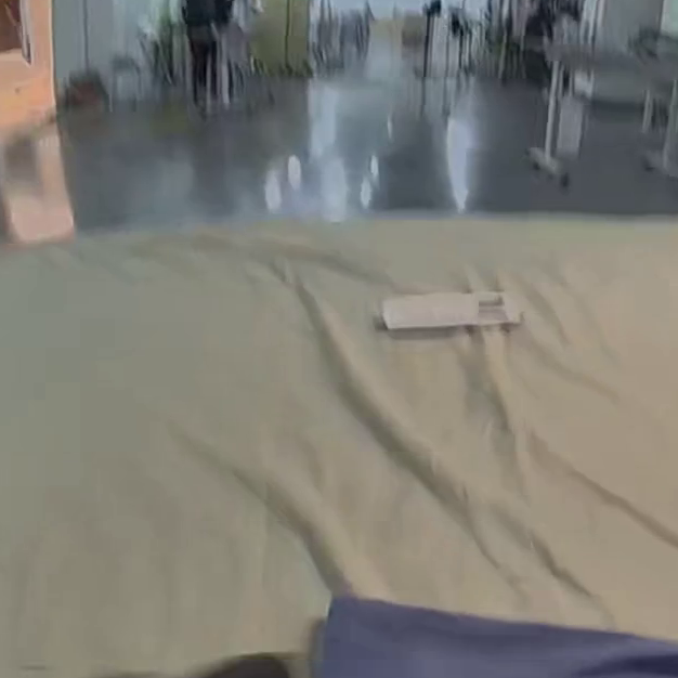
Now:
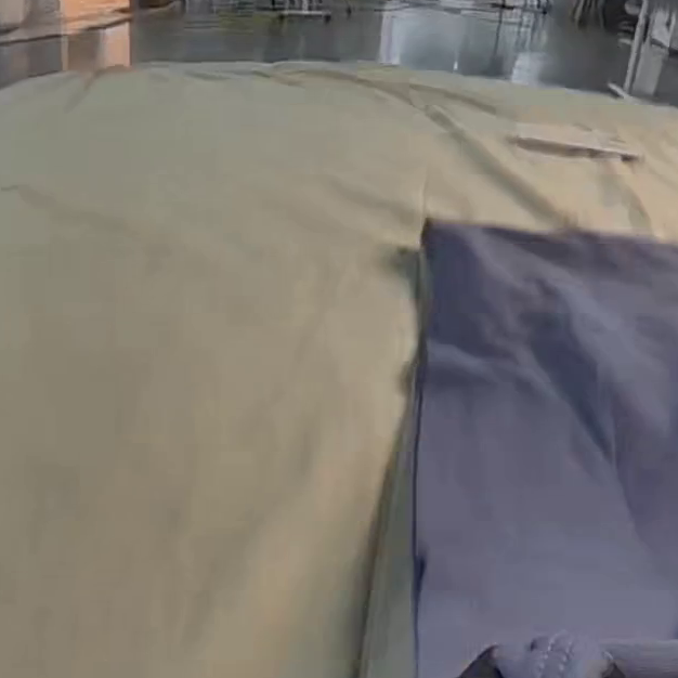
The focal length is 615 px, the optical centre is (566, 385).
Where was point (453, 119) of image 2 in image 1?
[321, 303]
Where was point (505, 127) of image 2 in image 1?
[376, 305]
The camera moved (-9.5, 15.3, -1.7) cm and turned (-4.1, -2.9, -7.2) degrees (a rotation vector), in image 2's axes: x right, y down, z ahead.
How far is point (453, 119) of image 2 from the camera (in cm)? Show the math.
Same point in image 1: (321, 303)
Lens distortion: too large to triangulate
Depth ~ 71.6 cm
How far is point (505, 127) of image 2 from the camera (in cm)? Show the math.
Same point in image 1: (376, 305)
Lens distortion: too large to triangulate
Depth ~ 71.8 cm
